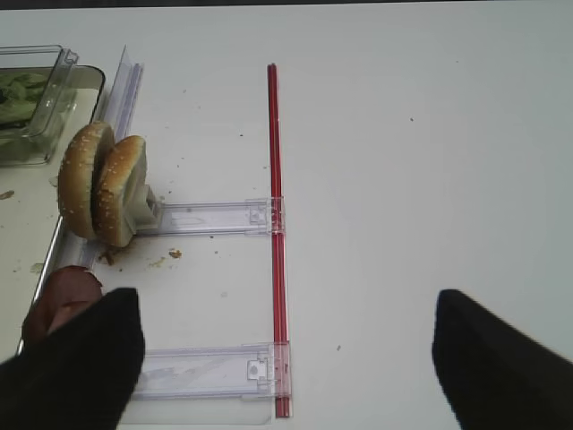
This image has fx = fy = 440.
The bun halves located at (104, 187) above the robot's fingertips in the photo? yes
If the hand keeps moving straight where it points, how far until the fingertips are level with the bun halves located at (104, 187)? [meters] about 0.167 meters
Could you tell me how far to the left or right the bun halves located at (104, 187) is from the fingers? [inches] left by 4.6 inches
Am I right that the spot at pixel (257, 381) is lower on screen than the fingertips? yes
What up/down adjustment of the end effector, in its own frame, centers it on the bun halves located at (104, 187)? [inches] down by 0.8 inches
